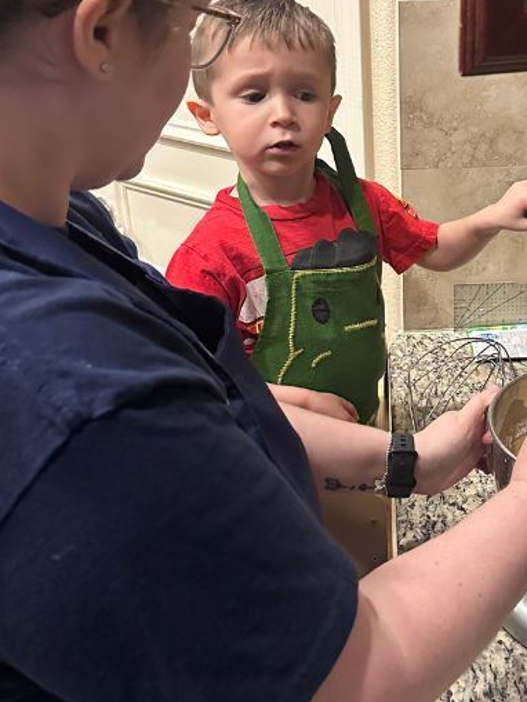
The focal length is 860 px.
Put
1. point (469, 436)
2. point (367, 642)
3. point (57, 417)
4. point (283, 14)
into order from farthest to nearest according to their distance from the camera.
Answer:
point (283, 14) → point (469, 436) → point (367, 642) → point (57, 417)

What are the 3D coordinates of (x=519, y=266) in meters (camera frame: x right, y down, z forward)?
(0.40, -0.13, 1.33)

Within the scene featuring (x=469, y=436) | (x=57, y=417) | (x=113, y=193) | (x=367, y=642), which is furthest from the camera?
(x=113, y=193)

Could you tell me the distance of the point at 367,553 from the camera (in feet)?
3.74

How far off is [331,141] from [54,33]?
79 centimetres

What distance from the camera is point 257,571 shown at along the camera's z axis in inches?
14.7

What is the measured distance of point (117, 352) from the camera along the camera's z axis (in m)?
0.37

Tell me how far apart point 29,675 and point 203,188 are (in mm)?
1833

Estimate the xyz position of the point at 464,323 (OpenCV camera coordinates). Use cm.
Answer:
(32, -4, 137)

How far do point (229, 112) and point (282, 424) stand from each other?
2.05 feet

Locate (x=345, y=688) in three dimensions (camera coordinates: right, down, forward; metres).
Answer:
(0.04, 0.16, 0.41)

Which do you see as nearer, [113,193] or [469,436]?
[469,436]

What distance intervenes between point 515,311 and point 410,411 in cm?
33

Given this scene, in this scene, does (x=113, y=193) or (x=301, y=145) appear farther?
(x=113, y=193)

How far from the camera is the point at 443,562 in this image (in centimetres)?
49

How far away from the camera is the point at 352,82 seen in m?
1.49

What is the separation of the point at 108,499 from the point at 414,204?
3.36 feet

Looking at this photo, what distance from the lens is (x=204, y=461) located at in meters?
0.37

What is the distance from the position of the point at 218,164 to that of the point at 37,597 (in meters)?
1.80

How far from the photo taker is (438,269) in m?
1.27

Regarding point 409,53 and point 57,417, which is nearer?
point 57,417

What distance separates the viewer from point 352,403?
46.3 inches

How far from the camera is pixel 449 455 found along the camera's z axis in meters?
0.81
